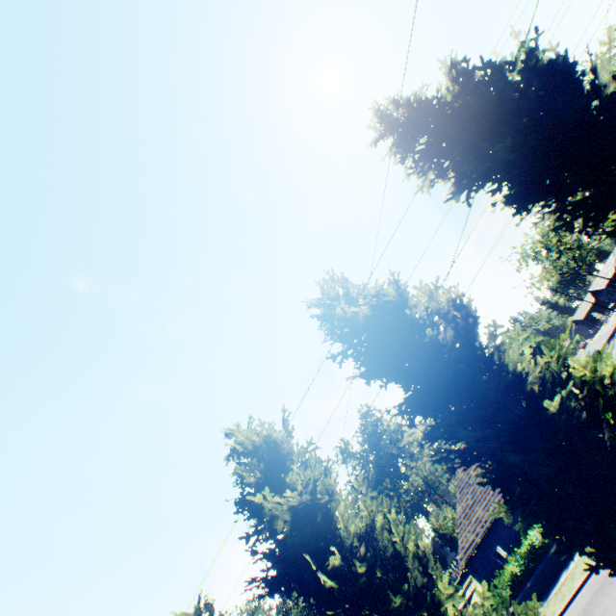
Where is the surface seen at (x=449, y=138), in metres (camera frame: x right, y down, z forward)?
(3.41, -4.10, 7.44)

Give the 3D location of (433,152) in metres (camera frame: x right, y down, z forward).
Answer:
(3.40, -4.21, 8.34)

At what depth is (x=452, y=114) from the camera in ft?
23.6

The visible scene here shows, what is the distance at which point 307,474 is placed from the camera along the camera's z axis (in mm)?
8375

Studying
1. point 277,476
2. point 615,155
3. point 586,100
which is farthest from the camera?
point 277,476

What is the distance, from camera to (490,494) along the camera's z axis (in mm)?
23016

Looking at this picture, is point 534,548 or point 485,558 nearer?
point 534,548

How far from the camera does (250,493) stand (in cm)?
867

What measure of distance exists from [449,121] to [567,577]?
902 inches

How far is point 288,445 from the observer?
9383 millimetres

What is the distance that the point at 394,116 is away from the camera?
9305 millimetres

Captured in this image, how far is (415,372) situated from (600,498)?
3381 mm

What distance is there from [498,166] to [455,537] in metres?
56.2

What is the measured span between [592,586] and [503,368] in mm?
16243

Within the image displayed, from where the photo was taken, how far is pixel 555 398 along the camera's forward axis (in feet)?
15.5

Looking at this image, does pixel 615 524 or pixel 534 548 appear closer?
pixel 615 524

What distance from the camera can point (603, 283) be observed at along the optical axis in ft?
228

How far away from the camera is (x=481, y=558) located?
22.0 m

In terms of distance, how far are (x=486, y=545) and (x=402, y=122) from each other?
27.7 m

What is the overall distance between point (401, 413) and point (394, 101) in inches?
338

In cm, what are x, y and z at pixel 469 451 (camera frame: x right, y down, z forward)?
(343, 306, 655)

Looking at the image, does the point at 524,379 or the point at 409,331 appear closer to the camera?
the point at 524,379

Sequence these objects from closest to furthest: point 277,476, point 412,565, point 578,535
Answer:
1. point 578,535
2. point 412,565
3. point 277,476
